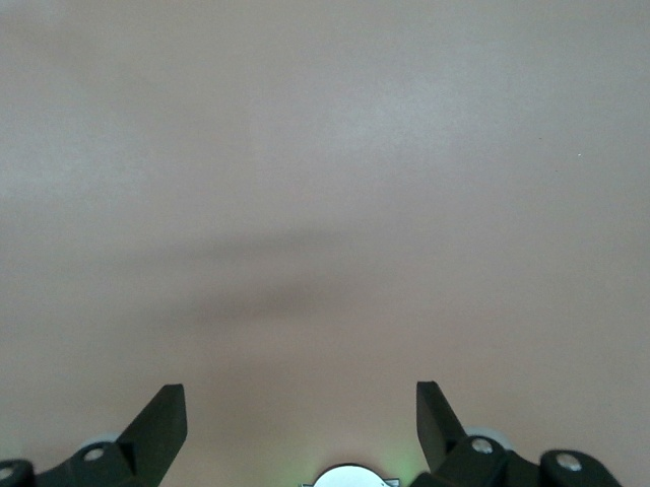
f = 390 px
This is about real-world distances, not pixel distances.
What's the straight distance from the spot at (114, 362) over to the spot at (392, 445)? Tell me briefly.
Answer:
About 522mm, straight-line.
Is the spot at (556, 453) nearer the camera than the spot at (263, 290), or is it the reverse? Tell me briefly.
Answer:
The spot at (556, 453).
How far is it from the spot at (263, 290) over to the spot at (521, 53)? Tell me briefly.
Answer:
The distance is about 541mm.
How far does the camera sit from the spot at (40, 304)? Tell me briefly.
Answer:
Roughly 682mm from the viewpoint.
